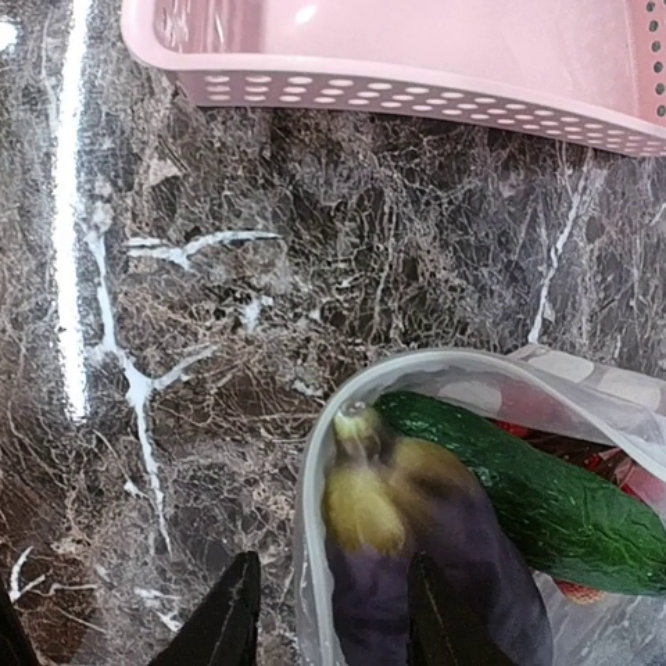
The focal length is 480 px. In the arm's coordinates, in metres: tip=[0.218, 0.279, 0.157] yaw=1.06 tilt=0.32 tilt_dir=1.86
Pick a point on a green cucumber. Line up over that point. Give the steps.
Green cucumber: pixel (575, 526)
Going straight down, the gripper lands at: (267, 379)
Gap right in the picture ~ 0.083 m
Gap up in the picture ~ -0.018 m
Picture right, in the arm's axes = (cos(yaw), sin(yaw)) = (cos(1.06), sin(1.06)) = (0.489, 0.872)
Picture up, in the arm's axes = (-sin(yaw), cos(yaw)) = (-0.872, 0.489)
Move = gap right * picture right + gap up * picture up = 0.083 * (0.489, 0.872) + (-0.018) * (-0.872, 0.489) = (0.056, 0.064) m
Goal = tip + move = (0.218, 0.279) + (0.056, 0.064) = (0.274, 0.343) m
Distance to move = sqrt(0.056**2 + 0.064**2) = 0.085 m
Lined up before moving (within 0.02 m)? 0.085 >= 0.02, so no
